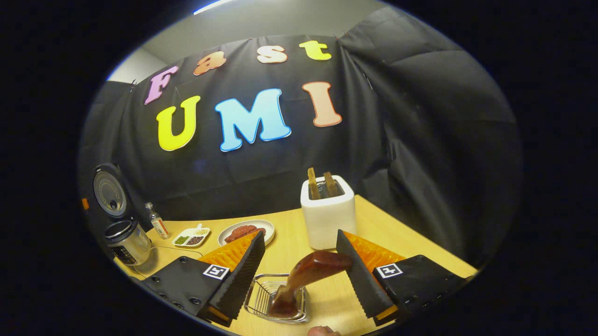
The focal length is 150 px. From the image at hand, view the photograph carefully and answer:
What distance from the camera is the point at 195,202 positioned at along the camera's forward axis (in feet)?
2.070

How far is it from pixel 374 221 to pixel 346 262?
1.298 feet

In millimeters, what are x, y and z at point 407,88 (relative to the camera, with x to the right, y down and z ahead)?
(517, -452, 469)

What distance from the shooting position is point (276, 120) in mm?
658

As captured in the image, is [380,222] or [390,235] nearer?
[390,235]

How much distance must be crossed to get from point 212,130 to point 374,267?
0.784 m

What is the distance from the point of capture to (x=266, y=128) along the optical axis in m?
0.654

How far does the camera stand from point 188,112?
22.36 inches

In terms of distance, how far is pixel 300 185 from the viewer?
2.304ft

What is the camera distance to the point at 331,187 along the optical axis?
0.319 metres

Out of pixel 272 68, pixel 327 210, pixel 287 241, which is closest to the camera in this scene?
pixel 327 210

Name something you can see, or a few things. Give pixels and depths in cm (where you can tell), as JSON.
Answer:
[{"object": "divided dish", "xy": [190, 237], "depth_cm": 42.1}, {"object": "wooden spoon", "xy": [303, 280]}, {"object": "plate", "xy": [268, 230], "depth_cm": 45.8}, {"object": "wire chopstick holder", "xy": [276, 298]}, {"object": "small bottle", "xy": [158, 226]}, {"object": "toaster", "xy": [326, 219], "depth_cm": 29.5}]

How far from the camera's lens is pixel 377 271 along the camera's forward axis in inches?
2.36

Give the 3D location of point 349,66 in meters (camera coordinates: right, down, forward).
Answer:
(0.314, -0.756, 0.688)

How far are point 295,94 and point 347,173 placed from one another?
1.765 ft

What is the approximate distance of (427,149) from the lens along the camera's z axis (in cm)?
47.5

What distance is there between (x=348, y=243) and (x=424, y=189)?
64.4 cm

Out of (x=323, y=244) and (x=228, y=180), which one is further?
(x=228, y=180)
